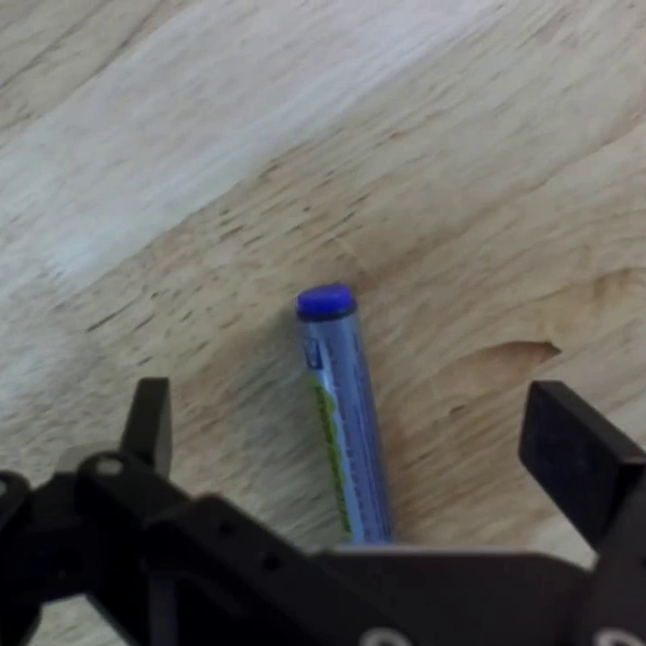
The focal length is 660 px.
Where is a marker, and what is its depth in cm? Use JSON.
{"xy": [326, 303], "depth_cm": 19.9}
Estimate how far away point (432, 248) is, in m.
0.208
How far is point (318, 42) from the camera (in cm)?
19.5
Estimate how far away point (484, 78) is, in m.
0.195
